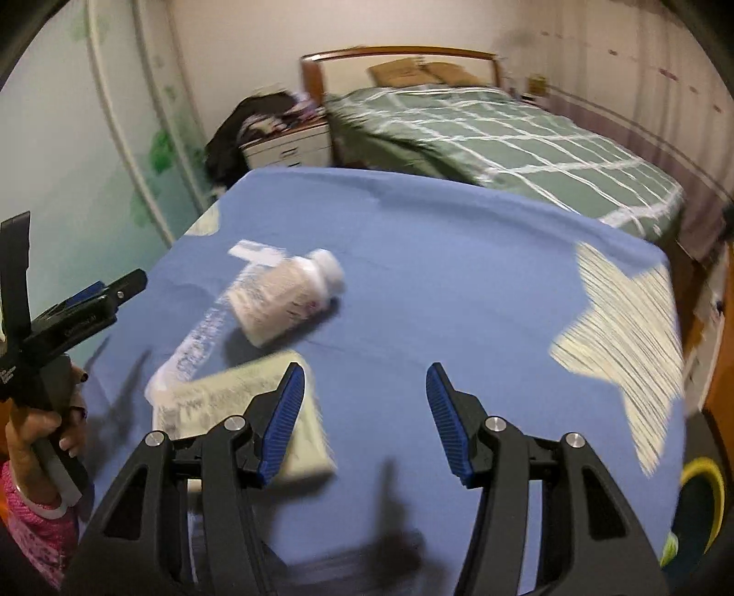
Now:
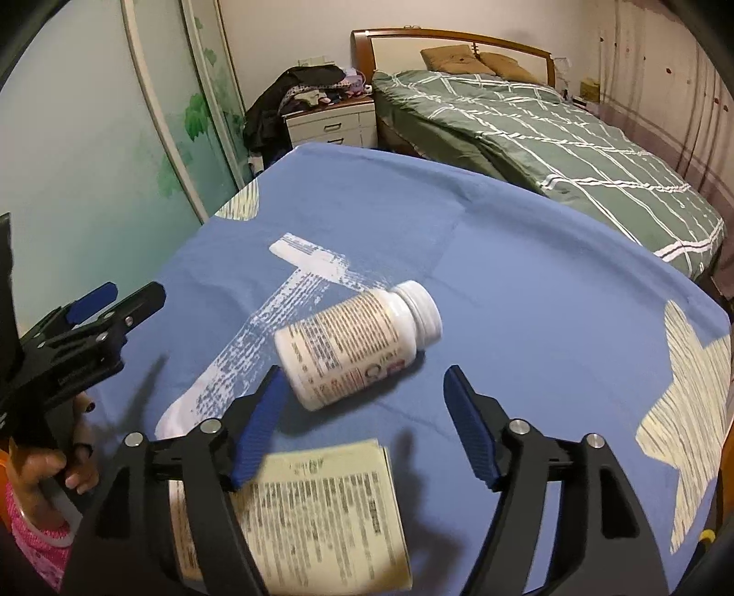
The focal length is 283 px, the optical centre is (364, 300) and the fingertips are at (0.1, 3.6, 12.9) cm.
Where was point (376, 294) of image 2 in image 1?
[294, 260]
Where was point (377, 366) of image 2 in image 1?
[296, 305]
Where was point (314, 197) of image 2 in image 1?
[261, 211]
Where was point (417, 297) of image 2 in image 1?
[326, 260]
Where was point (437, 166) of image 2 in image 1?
[363, 172]
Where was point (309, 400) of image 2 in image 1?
[255, 339]
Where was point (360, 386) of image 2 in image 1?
[289, 325]
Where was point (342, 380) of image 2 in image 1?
[275, 320]
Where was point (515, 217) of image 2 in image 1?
[417, 200]
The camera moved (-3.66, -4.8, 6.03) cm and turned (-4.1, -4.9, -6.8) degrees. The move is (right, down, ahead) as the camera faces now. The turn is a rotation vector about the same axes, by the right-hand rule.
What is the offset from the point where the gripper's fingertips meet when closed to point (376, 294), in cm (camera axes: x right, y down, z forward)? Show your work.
In image 1: (294, 260)
Lens distortion: small
Without the rotation = (294, 260) rotated by (4.1, 4.9, 6.8) degrees = (325, 233)
Shift in y = 233 − 294 = -61 px
Pixels from centre = 233 − 300 = -67 px
Depth = (focal length × move down − pixels from centre × move ahead) / shift = (283 × (-4.8) − (-67) × 6.03) / (-61) = (-1358.4 − (-404.01)) / (-61) = -954.39 / (-61) = 15.6 cm
Right of the camera = (x − centre x) × depth / focal length = (376 − 364) × 15.6 / 283 = 0.7 cm
Down from the camera = (y − centre y) × depth / focal length = (294 − 300) × 15.6 / 283 = -0.3 cm
From the fingertips = (right, down, depth) − fingertips = (0.7, -0.3, 15.6) − (0.1, 3.6, 12.9) = (0.6, -3.9, 2.7) cm
Between the fingers? no
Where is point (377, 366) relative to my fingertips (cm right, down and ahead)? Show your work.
In image 1: (296, 305)
Lens distortion: small
Without the rotation = (296, 305) rotated by (4.1, 4.9, 6.8) degrees = (322, 278)
Shift in y = 278 − 366 = -88 px
Pixels from centre = 278 − 300 = -22 px
Depth = (focal length × move down − pixels from centre × move ahead) / shift = (283 × (-4.8) − (-22) × 6.03) / (-88) = (-1358.4 − (-132.66)) / (-88) = -1225.74 / (-88) = 13.9 cm
Right of the camera = (x − centre x) × depth / focal length = (377 − 364) × 13.9 / 283 = 0.6 cm
Down from the camera = (y − centre y) × depth / focal length = (366 − 300) × 13.9 / 283 = 3.2 cm
From the fingertips = (right, down, depth) − fingertips = (0.6, 3.2, 13.9) − (0.1, 3.6, 12.9) = (0.5, -0.4, 1.0) cm
Between the fingers? maybe
